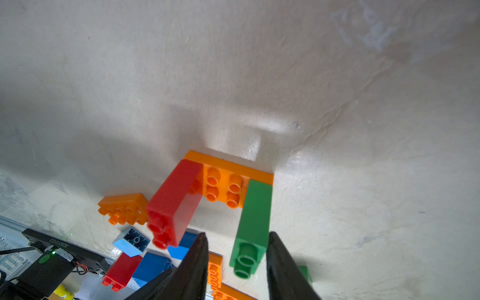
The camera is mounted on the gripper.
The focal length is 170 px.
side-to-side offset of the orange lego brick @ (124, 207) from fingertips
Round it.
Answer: It's 5 inches to the left.
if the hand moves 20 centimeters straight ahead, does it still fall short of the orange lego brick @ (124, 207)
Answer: nope
